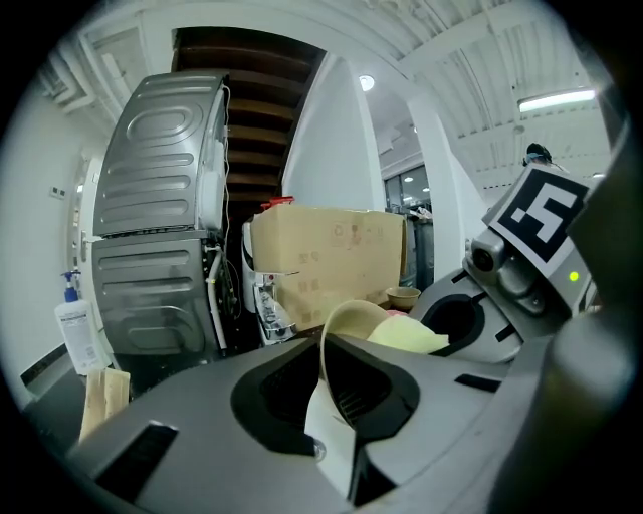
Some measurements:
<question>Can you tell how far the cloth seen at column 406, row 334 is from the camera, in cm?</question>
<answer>10.2 centimeters.</answer>
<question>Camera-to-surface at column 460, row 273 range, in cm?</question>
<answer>11.0 centimeters.</answer>
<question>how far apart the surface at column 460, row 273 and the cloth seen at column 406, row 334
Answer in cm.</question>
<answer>7.6 centimeters.</answer>
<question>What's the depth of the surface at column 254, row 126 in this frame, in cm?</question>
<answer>119.6 centimeters.</answer>
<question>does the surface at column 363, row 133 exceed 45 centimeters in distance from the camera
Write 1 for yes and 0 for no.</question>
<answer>1</answer>
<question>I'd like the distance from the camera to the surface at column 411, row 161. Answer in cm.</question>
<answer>338.1 centimeters.</answer>
